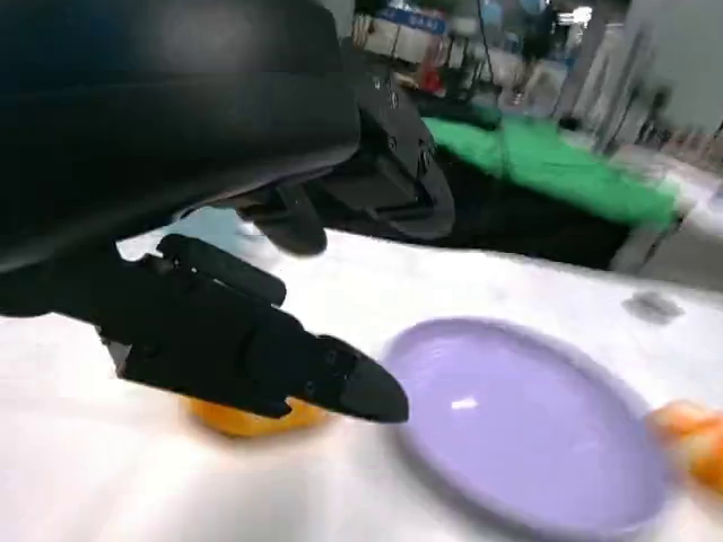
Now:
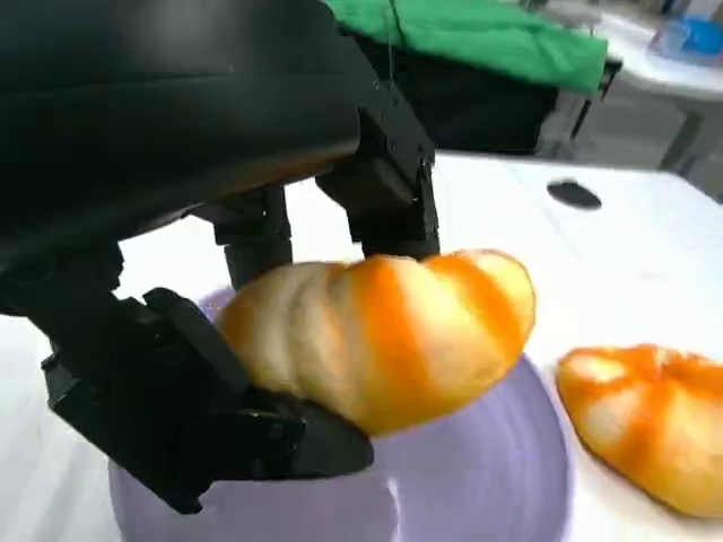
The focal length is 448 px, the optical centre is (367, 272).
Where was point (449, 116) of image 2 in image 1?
[536, 237]
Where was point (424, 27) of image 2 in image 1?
[523, 166]
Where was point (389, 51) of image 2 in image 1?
[494, 181]
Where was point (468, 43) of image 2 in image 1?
[558, 183]
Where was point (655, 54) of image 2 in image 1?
[713, 208]
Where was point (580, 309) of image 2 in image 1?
[663, 389]
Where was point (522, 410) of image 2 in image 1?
[631, 436]
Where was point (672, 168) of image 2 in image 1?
out of view
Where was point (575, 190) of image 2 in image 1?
[653, 302]
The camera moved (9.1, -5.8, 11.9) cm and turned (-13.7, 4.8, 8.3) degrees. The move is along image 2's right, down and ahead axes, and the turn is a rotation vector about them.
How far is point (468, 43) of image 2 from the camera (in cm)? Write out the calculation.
Match in image 1: (558, 183)
Lens distortion: small
Corrected for the turn = (558, 183) rotated by (13.7, -4.8, -8.3) degrees = (506, 42)
Parallax in x = 506 - 468 = 38 px
Pixels from centre = 506 - 367 = 139 px
Depth = (focal length * move right - pixels from centre * move ahead) / parallax = (448 * 9.1 - 139 * 11.9) / 38 = (4076.8 - 1654.1) / 38 = 2422.7 / 38 = 63.8 cm
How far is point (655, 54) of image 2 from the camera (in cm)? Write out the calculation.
Match in image 1: (713, 208)
Lens distortion: small
Corrected for the turn = (713, 208) rotated by (13.7, -4.8, -8.3) degrees = (660, 51)
Parallax in x = 660 - 655 = 5 px, too small to triangulate
Depth ≈ 92.6 cm
